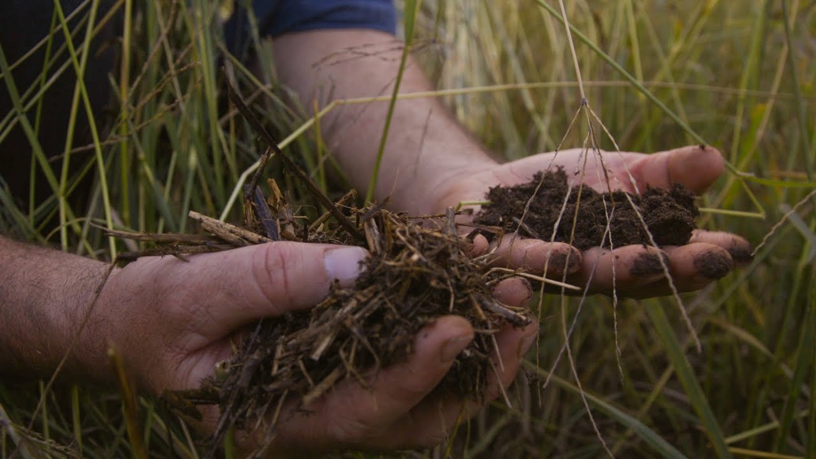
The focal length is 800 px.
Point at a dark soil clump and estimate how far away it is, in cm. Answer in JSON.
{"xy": [590, 213], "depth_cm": 41.7}
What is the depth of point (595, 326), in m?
0.619
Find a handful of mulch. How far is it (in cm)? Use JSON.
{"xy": [347, 316], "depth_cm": 32.2}
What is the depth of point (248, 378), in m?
0.327
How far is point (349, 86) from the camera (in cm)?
61.2
